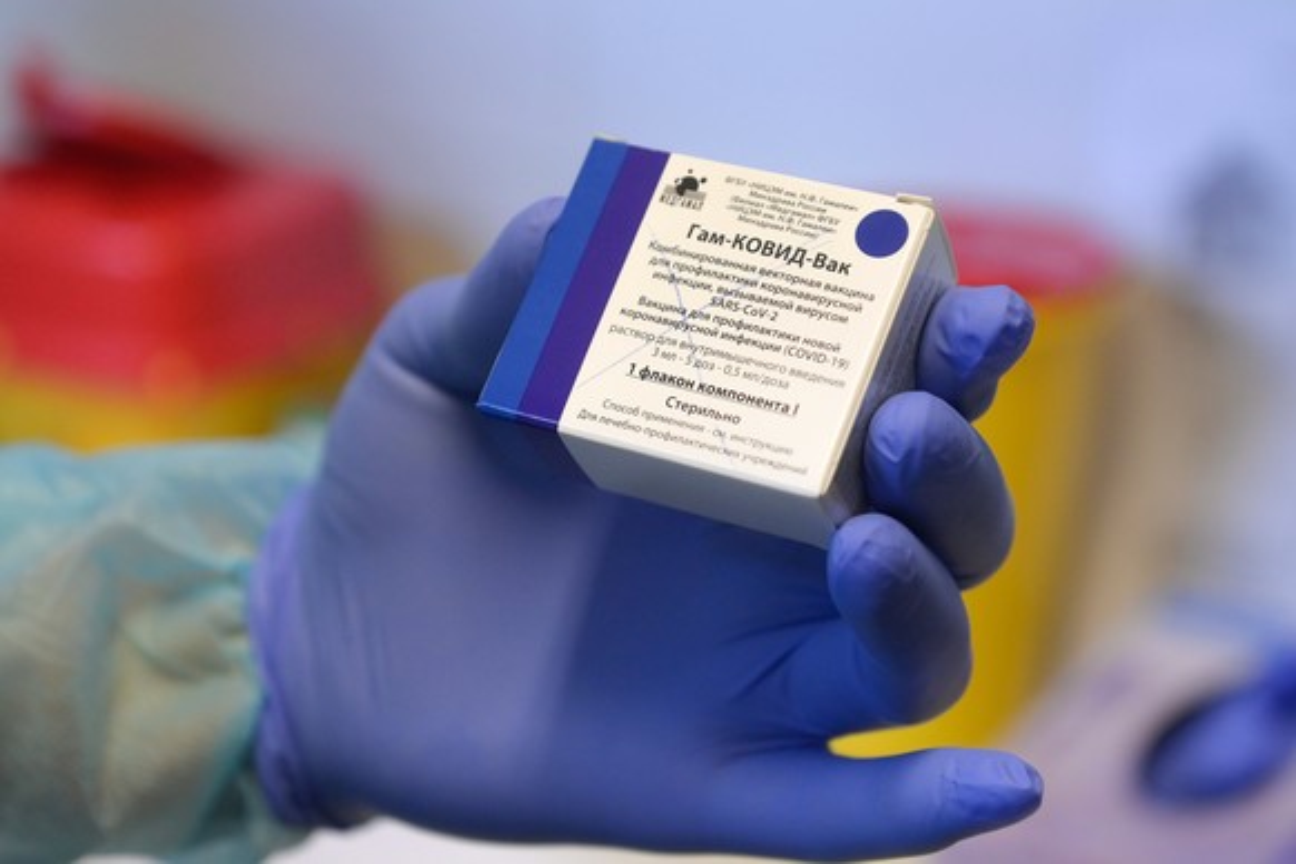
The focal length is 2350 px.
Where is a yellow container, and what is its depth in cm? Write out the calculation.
Position in the image: (1032, 464)
Endpoints: (983, 744), (1067, 223)
Size in pixels = √((1067 − 983)² + (744 − 223)²) = 528 px
Real size ≈ 14.6 cm
Distance = focal length × real size ÷ size in pixels = 2350 × 14.6 ÷ 528 = 65.0 cm
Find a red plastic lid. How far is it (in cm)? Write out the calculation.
Position in the image: (101, 125)
Endpoints: (16, 94), (219, 168)
Size in pixels = √((219 − 16)² + (168 − 94)²) = 216 px
Real size ≈ 7.8 cm
Distance = focal length × real size ÷ size in pixels = 2350 × 7.8 ÷ 216 = 84.9 cm
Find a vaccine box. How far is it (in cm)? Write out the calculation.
Position in the image: (720, 332)
Endpoints: (502, 350), (925, 319)
Size in pixels = √((925 − 502)² + (350 − 319)²) = 424 px
Real size ≈ 7.2 cm
Distance = focal length × real size ÷ size in pixels = 2350 × 7.2 ÷ 424 = 39.9 cm
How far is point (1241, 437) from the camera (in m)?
0.652
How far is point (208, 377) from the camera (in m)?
0.774
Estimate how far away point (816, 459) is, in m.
0.384
